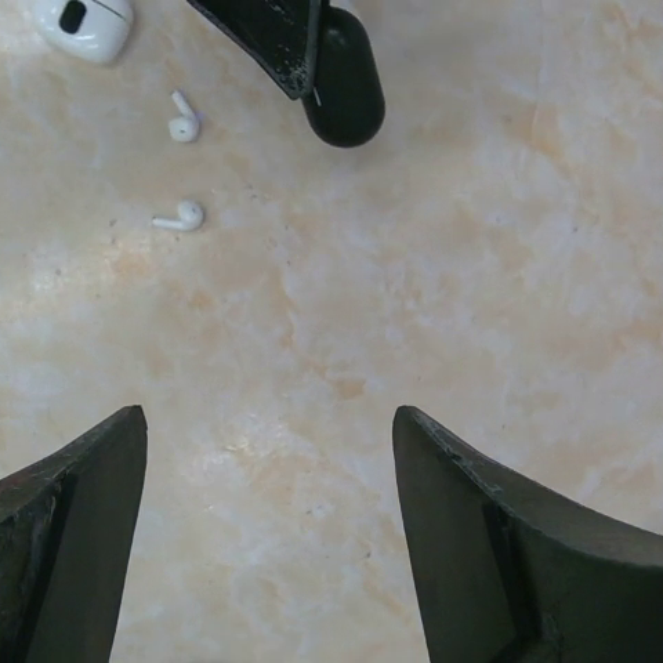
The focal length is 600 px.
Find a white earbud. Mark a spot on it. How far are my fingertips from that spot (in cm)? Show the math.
Where the fingertips would meet: at (270, 418), depth ≈ 14.9 cm
White earbud: at (185, 125), depth ≈ 35.7 cm
Ahead = object depth - fingertip depth = 35.7 - 14.9 = 20.8 cm
Right of the fingertips ≈ -5.6 cm
Down from the fingertips ≈ -14.7 cm
Straight-line distance = sqrt(ahead^2 + right^2 + down^2) = sqrt(20.8^2 + (-5.6)^2 + (-14.7)^2) = 26.1 cm
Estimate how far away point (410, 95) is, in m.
0.38
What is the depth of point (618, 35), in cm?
38.7
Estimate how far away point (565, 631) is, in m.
0.06
